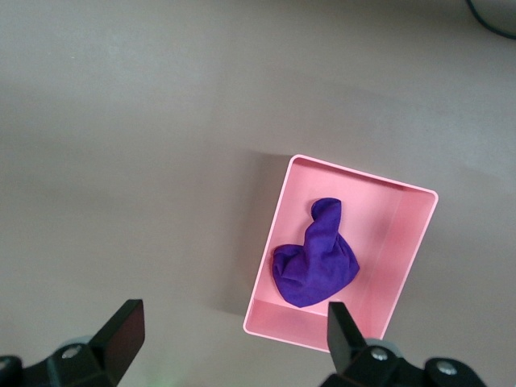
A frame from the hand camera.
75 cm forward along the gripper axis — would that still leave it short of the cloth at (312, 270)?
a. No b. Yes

a. No

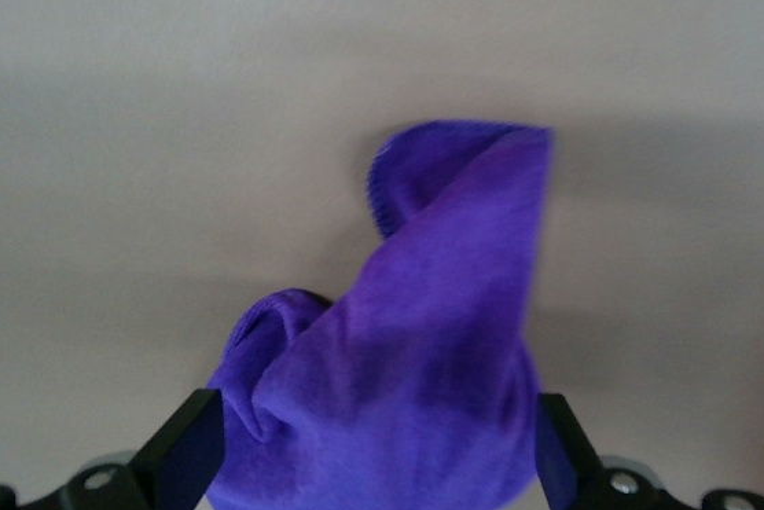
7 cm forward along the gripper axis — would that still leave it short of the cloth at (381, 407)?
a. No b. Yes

a. No

